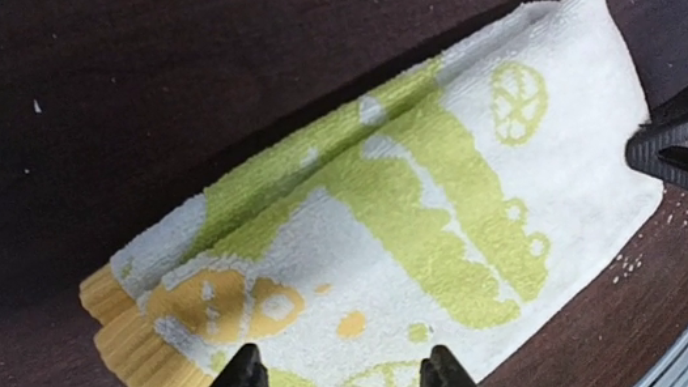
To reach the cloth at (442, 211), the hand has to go right.
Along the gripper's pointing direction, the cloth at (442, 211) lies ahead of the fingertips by 60 millimeters.
